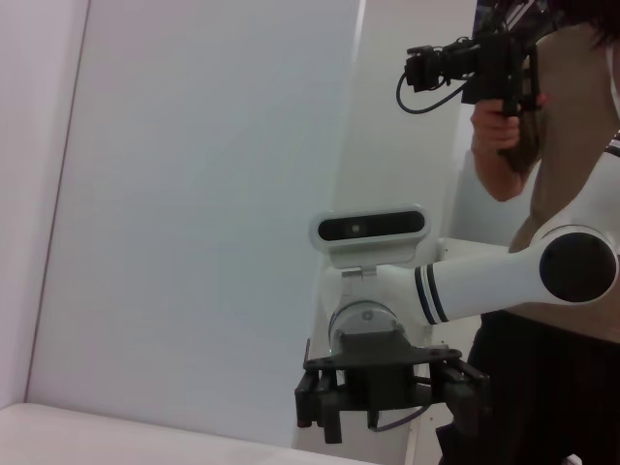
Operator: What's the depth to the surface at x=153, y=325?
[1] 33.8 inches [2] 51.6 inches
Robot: 1
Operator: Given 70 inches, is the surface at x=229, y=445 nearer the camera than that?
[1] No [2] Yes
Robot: 2
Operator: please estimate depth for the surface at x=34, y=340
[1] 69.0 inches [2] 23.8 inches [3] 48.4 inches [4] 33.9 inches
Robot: 4
